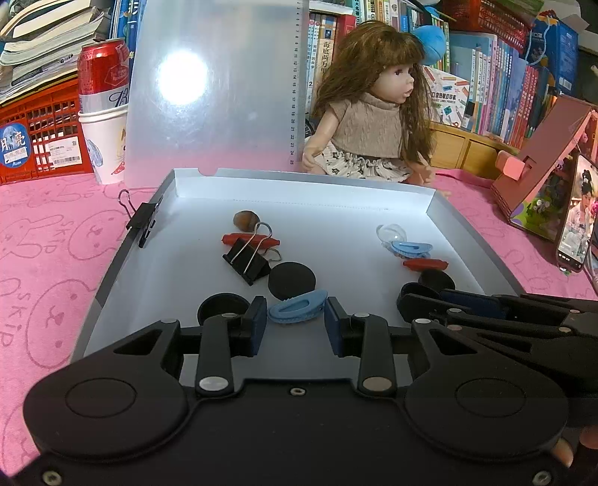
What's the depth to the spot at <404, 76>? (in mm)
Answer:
It's about 283 mm away.
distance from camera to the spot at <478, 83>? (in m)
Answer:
Roughly 0.394 m from the viewpoint.
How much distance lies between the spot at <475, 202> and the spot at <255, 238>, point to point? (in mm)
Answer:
The distance is about 376 mm.
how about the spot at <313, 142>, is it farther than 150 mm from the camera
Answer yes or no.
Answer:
yes
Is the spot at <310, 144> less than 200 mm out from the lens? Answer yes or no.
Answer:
no
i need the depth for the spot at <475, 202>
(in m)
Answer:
Estimated at 0.392 m.
